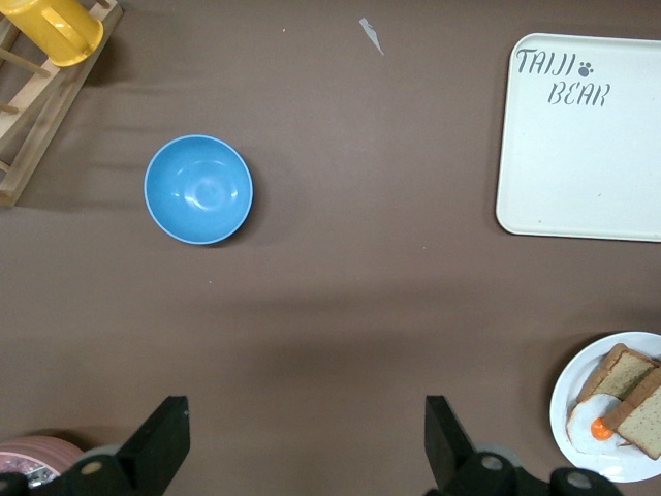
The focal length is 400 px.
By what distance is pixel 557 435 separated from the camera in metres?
0.556

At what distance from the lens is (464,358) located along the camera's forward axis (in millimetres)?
571

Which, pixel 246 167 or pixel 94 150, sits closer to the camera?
pixel 246 167

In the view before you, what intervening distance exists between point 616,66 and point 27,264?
0.850 meters

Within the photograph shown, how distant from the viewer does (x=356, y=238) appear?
0.554 metres

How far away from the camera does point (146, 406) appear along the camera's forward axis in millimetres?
573

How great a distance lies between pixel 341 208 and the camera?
55.0 cm

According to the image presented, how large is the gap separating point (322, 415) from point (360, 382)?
7.4 centimetres

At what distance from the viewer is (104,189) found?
543mm

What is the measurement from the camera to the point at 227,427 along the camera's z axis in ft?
1.890

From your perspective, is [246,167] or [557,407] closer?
[246,167]

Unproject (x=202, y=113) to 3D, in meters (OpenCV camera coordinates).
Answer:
(-0.176, -0.188, 0.536)

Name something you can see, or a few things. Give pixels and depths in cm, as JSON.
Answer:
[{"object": "fried egg", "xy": [592, 425], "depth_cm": 55.2}]

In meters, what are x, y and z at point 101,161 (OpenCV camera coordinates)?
(-0.315, -0.123, 0.540)

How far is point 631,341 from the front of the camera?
0.543 m

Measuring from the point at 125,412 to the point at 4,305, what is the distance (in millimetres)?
226

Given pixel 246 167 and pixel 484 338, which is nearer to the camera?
pixel 246 167

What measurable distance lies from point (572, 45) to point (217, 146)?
49.0cm
